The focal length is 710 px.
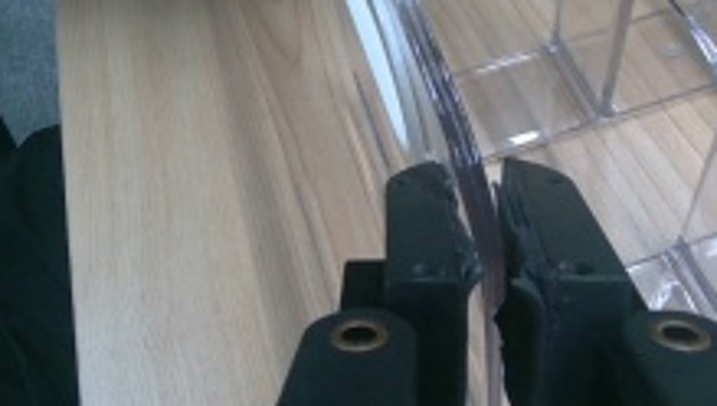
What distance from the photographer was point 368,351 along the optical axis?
0.068m

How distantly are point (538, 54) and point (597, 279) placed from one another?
0.708 ft

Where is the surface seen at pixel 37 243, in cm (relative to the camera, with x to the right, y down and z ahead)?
(-16.0, 2.0, 37.1)

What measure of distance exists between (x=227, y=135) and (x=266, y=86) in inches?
1.07

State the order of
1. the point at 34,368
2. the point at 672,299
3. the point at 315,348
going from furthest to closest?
the point at 34,368, the point at 672,299, the point at 315,348

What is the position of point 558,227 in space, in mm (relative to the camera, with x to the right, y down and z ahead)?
(24, 3, 84)

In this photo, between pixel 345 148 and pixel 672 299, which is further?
pixel 345 148

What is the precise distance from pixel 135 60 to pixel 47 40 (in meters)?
1.090

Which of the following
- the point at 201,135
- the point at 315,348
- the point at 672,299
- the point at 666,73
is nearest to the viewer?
the point at 315,348

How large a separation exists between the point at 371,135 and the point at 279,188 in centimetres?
3.9

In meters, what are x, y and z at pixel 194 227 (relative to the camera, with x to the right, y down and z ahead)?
(-0.058, 0.009, 0.259)

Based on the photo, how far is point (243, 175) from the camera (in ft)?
0.880

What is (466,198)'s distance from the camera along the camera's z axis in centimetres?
8.7

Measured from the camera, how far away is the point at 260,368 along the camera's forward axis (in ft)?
0.743

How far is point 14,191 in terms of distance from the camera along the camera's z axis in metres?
0.397

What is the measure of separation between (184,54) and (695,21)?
0.689ft

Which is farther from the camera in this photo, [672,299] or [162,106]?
[162,106]

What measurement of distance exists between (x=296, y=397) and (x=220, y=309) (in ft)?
0.598

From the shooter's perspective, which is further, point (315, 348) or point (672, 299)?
point (672, 299)

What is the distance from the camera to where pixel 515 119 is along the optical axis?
0.848 feet

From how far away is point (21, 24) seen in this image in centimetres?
131.9

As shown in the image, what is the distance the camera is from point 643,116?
0.249 m

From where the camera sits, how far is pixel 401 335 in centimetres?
7.0
